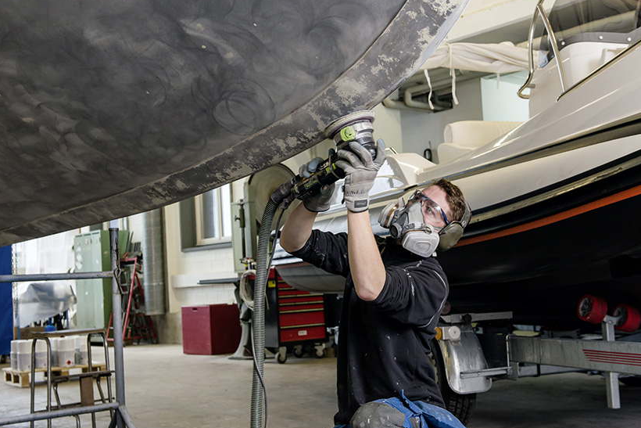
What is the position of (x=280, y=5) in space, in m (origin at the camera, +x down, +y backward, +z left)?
(-0.34, -1.01, 0.06)

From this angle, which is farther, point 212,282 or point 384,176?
point 212,282

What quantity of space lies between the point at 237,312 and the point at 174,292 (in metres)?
2.89

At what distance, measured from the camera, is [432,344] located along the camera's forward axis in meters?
3.53

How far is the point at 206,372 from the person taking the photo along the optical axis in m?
6.45

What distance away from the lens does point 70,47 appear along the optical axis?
1.06 metres

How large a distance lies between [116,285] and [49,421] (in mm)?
1086

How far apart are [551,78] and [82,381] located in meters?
3.40

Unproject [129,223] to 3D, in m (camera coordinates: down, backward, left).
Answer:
(0.18, -12.20, 3.72)

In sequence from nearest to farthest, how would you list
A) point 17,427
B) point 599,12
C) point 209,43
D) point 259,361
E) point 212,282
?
point 209,43, point 259,361, point 599,12, point 17,427, point 212,282

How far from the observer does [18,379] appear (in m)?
6.02

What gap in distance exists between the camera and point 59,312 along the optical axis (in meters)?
10.2

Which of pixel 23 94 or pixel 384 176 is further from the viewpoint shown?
pixel 384 176

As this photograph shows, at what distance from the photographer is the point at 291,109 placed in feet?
3.90

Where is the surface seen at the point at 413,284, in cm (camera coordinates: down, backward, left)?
(18, -157, -23)

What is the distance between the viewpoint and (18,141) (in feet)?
4.17

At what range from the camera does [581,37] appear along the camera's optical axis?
10.9 ft

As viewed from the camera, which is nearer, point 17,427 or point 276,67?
point 276,67

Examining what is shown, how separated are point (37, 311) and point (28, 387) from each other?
4621mm

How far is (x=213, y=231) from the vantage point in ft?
36.4

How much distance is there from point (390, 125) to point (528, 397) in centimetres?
509

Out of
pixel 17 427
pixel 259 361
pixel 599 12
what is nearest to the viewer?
pixel 259 361

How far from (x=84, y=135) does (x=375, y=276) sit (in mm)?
701
